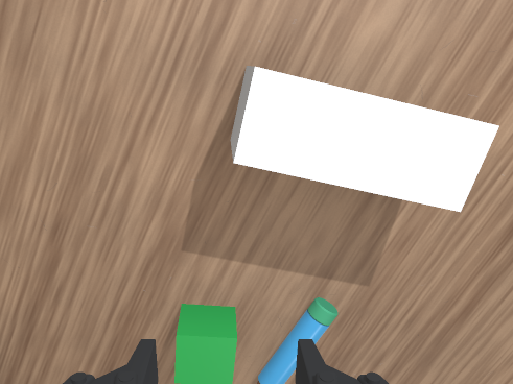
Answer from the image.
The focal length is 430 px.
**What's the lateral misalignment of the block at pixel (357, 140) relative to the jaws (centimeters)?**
About 5.7 cm right, I think.

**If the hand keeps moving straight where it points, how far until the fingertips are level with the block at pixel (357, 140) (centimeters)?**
5.1 cm ahead.

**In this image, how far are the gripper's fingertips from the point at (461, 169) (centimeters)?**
About 13.3 cm from the point at (461, 169).

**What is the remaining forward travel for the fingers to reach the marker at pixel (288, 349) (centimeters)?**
Close to 10.0 cm.

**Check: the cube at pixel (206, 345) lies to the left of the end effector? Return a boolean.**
True

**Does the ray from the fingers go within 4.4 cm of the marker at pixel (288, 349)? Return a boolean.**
False

